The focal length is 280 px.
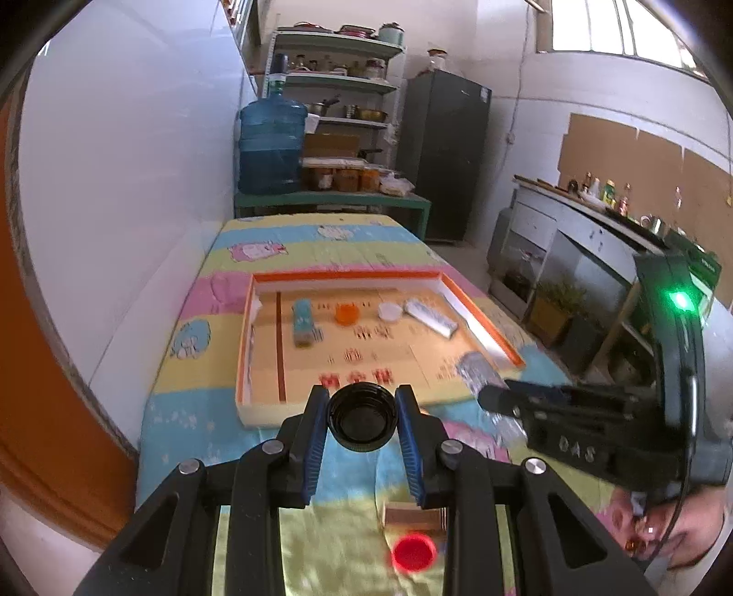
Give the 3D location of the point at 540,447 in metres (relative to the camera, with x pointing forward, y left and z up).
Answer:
(0.098, -0.079, -0.057)

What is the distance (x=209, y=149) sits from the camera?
47.6cm

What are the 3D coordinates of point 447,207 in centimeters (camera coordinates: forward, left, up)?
(213.8, -70.1, 92.9)

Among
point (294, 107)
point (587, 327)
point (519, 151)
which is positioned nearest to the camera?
point (294, 107)

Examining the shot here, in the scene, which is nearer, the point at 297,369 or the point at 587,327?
the point at 297,369

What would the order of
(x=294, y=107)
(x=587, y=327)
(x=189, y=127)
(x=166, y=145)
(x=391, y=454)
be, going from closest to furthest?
(x=391, y=454), (x=166, y=145), (x=189, y=127), (x=294, y=107), (x=587, y=327)

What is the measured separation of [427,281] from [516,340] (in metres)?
0.171

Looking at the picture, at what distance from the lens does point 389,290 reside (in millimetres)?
438

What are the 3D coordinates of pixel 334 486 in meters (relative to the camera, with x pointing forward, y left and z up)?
(0.188, 0.022, -0.127)

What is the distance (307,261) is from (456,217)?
2.080 metres

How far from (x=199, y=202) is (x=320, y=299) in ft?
1.108

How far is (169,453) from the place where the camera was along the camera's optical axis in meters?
0.178

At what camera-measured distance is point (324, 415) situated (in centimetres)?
10.4

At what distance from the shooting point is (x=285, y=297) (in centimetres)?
38.9

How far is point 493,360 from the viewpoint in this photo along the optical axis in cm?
33.2

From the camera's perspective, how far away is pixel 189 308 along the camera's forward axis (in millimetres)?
348

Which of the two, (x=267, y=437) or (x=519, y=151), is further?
(x=519, y=151)

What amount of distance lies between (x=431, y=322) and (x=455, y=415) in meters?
0.141

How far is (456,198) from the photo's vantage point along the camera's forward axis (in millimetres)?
2110

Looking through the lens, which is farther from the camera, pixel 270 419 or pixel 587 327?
pixel 587 327

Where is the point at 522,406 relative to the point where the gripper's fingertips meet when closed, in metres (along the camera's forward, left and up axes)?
(0.018, -0.099, -0.019)

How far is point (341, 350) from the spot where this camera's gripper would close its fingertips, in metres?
0.179

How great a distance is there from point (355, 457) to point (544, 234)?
145.0cm

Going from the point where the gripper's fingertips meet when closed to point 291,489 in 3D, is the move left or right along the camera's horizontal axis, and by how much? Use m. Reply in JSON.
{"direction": "left", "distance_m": 0.019}

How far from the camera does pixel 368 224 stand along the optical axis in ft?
2.443

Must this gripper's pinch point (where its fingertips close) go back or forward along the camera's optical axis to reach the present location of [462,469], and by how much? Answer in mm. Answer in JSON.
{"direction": "back", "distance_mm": 63}

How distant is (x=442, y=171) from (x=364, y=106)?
89.3 cm
